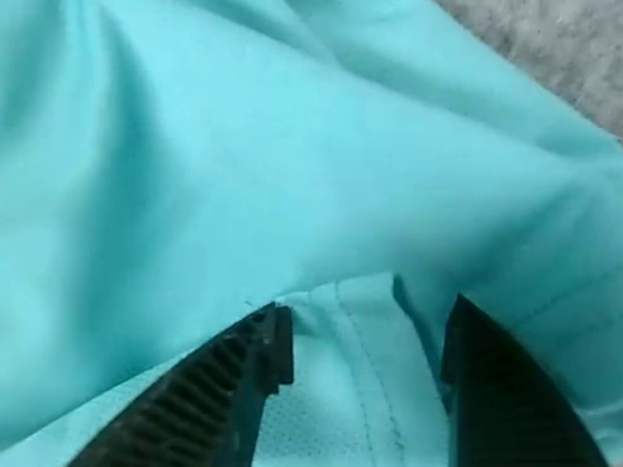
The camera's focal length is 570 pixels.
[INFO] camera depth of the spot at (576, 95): 12.1 centimeters
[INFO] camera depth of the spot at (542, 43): 11.8 centimeters
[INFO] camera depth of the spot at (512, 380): 10.0 centimeters
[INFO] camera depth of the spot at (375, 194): 12.5 centimeters
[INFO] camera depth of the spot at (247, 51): 11.9 centimeters
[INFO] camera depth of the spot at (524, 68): 11.9 centimeters
